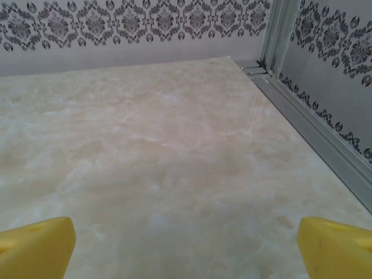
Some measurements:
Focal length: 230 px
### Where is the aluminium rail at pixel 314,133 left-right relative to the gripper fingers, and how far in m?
right: 0.162

